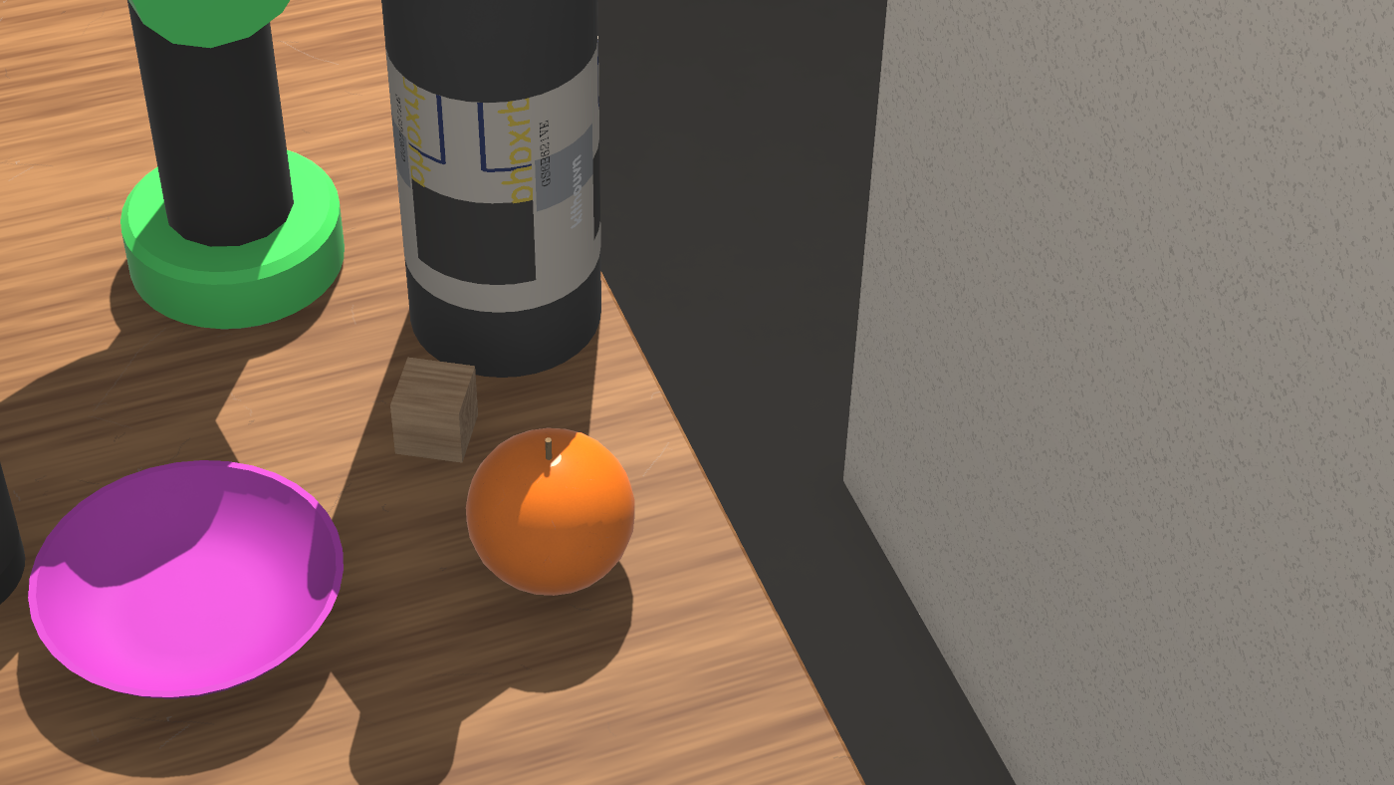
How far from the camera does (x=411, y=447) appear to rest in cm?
102.3

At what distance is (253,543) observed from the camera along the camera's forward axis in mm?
982

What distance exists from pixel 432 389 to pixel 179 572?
131 millimetres

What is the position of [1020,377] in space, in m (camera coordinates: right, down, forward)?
(0.209, -0.010, 1.532)

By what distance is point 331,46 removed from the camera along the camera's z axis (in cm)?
123.2

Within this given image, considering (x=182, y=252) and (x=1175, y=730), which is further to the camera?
(x=1175, y=730)

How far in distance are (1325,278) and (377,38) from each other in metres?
0.497

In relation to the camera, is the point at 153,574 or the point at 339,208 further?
the point at 339,208

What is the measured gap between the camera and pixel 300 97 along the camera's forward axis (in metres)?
1.202

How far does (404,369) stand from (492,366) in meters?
0.049

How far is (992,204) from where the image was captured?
1.508m

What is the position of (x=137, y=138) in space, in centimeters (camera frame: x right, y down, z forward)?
(-27.7, -12.6, 117.6)

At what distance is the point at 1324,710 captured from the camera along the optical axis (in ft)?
4.113

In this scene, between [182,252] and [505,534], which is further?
[182,252]

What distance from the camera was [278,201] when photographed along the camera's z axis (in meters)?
1.069

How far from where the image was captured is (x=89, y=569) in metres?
0.965

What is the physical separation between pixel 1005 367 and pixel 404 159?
64.6cm

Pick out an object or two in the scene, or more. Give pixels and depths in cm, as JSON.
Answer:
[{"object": "bowl", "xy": [185, 579], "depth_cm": 97.0}]
